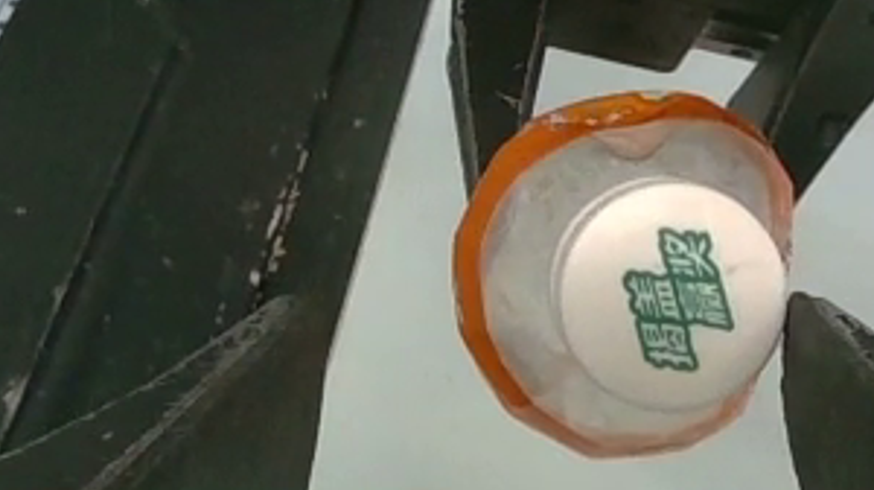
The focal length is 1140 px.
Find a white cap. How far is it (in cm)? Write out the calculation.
Position in the image: (671, 287)
Endpoints: (554, 294), (785, 294)
Size in the image = 785 - 554 = 231 px
Physical size ≈ 3.1 cm
Distance = focal length * physical size / size in the image = 1140 * 3.1 / 231 = 15.3 cm
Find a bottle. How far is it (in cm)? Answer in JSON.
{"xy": [624, 228], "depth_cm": 15.1}
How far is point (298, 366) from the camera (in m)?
0.136
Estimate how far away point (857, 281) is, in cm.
52.0
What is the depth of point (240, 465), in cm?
11.2
